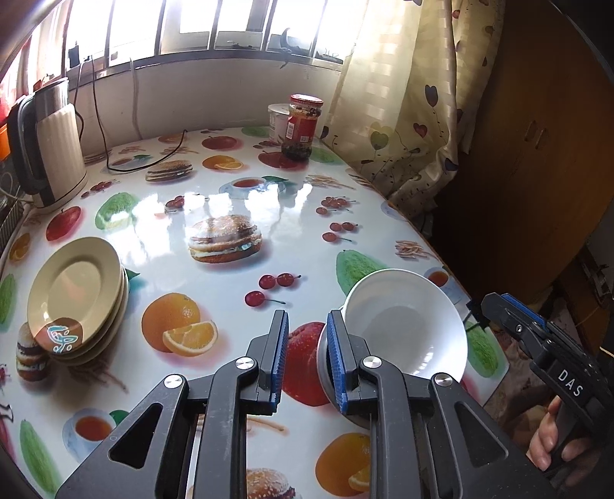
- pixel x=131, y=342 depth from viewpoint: 172 mm.
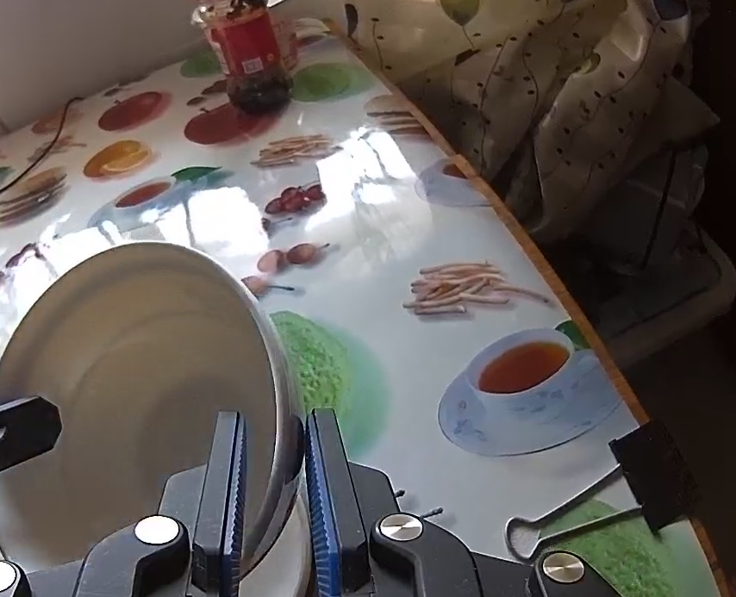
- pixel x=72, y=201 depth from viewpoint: 438 mm.
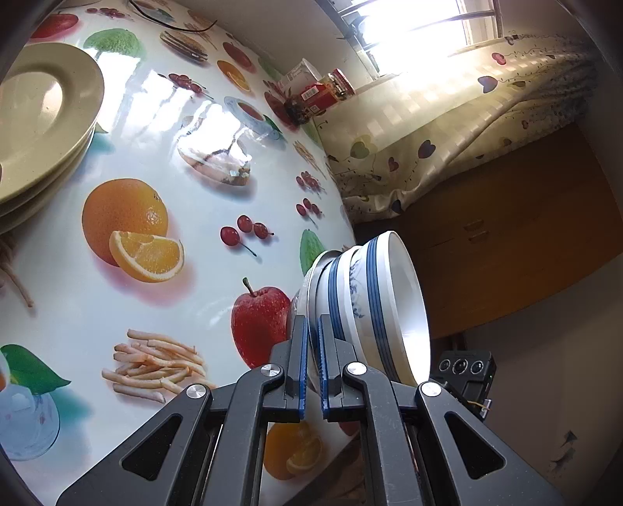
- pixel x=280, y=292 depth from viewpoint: 229 mm.
